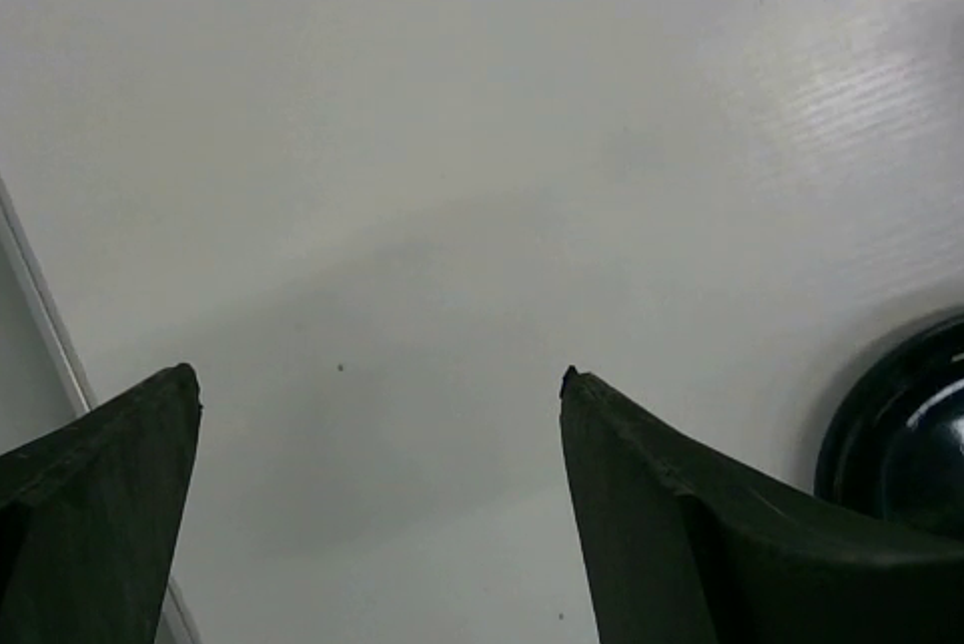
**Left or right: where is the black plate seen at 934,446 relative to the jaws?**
Right

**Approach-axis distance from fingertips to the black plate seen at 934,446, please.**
~6.4 cm

